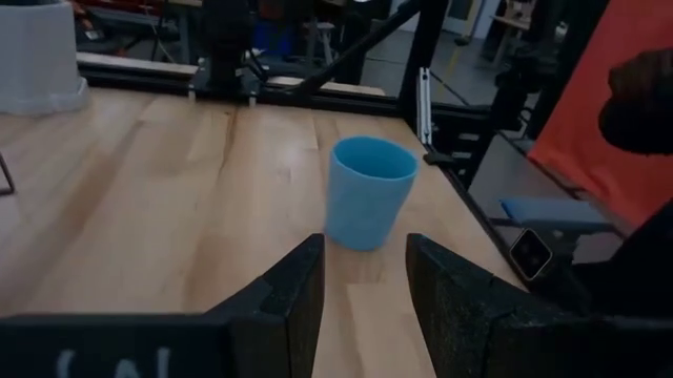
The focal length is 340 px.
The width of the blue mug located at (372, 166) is seventy-five millimetres.
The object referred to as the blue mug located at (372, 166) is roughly one hundred twenty-one millimetres long.
